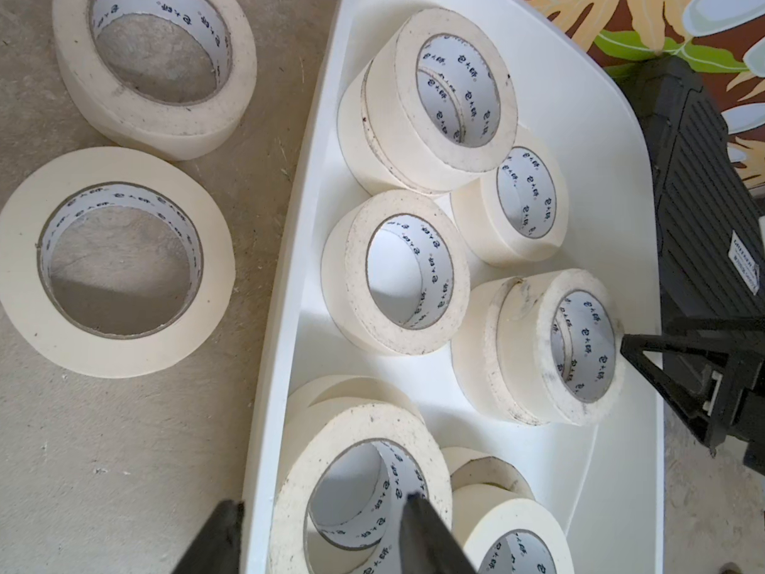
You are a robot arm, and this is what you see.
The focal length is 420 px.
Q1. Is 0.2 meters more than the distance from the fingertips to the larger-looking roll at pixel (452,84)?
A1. No.

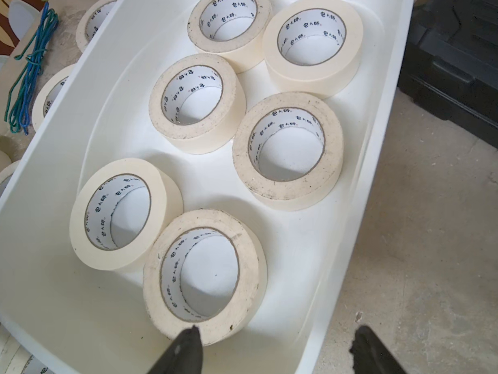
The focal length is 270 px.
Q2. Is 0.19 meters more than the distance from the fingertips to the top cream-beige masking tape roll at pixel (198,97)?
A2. No.

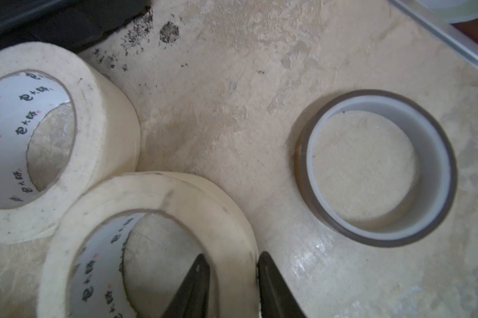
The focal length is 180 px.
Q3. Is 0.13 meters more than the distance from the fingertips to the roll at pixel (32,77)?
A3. No.

